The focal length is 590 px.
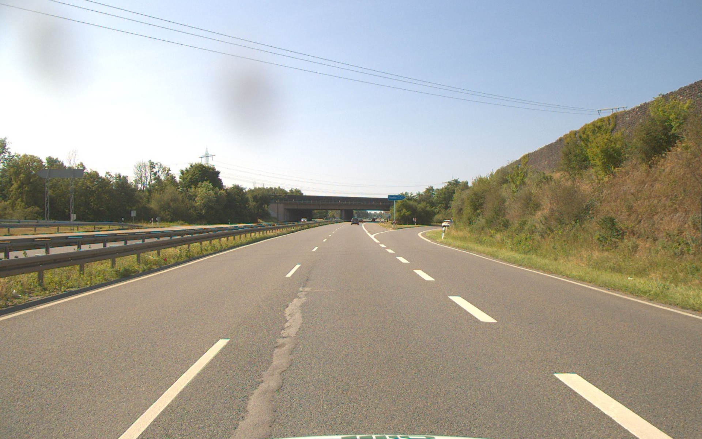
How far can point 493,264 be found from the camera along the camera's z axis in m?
21.6

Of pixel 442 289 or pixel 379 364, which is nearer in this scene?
pixel 379 364

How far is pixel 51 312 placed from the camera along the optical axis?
9.38 metres

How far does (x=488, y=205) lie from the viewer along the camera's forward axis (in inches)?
1775

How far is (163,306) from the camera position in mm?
10054

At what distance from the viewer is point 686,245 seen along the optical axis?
59.6 feet

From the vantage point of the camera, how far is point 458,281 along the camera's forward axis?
15300mm

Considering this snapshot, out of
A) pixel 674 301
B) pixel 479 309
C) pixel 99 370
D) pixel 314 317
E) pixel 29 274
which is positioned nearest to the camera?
pixel 99 370

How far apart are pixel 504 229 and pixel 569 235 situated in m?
11.7

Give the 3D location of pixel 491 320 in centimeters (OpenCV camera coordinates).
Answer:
(209, 156, 921)

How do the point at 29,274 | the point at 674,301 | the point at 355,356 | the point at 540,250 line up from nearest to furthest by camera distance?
the point at 355,356 < the point at 674,301 < the point at 29,274 < the point at 540,250

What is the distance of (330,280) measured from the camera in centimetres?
1489

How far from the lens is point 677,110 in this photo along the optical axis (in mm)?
25029

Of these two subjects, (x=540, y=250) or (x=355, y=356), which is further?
(x=540, y=250)

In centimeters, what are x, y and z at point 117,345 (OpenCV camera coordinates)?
(-281, 145, 695)

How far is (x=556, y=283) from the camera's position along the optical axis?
607 inches

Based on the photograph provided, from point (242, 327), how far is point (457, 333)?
296cm

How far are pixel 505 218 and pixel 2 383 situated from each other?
3894cm

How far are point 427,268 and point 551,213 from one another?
15.1 metres

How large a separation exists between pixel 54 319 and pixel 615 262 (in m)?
18.0

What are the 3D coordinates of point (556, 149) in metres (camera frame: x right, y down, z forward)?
(14.72, -4.62, 43.43)

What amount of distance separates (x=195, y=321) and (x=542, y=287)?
8.88 metres

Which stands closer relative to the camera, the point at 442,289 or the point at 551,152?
the point at 442,289
